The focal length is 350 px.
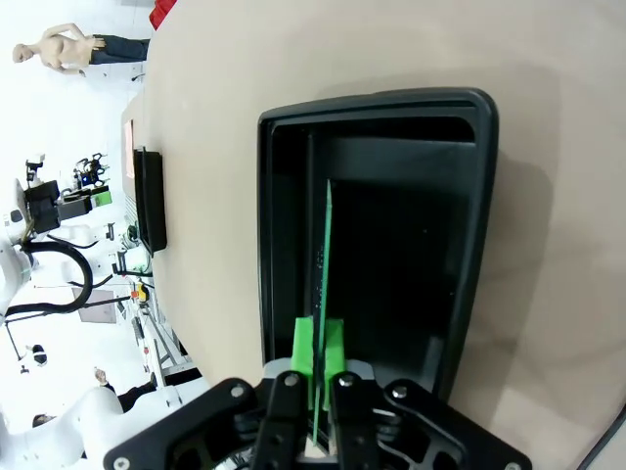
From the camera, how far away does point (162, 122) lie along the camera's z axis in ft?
1.68

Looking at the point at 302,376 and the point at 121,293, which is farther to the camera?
the point at 121,293

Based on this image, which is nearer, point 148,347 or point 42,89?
point 148,347

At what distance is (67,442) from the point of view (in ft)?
1.70

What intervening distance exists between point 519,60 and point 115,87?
11.419 feet

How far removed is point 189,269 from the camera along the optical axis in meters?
0.47

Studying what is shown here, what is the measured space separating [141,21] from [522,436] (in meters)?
3.74

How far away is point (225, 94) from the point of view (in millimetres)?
306

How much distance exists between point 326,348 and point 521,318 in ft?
0.25

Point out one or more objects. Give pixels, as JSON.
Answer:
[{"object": "board", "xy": [323, 265]}]

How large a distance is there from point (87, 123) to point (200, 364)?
3.02 metres

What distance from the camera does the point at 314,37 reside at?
0.634ft

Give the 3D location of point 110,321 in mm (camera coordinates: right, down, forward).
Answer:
(-1699, 642, 2558)

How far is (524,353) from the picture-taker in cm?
11.7

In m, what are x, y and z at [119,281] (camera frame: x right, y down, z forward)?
(-1.401, 0.265, 2.278)

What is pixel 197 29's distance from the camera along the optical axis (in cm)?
36.1

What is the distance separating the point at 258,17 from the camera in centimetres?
24.2

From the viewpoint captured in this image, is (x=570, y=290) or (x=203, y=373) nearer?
(x=570, y=290)
